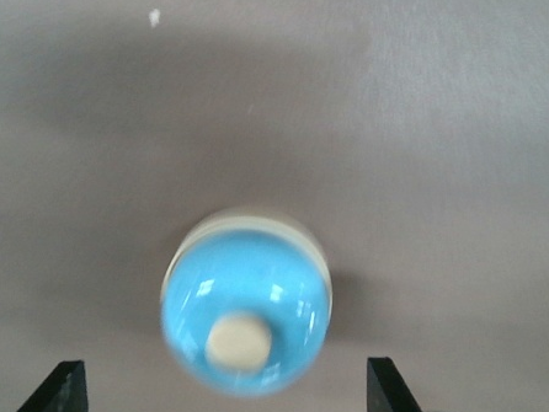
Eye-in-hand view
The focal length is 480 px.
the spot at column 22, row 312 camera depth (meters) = 0.193
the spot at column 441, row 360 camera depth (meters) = 0.193
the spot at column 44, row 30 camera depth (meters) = 0.163
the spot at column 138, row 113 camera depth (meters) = 0.170
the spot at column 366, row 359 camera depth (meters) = 0.194
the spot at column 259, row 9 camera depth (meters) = 0.159
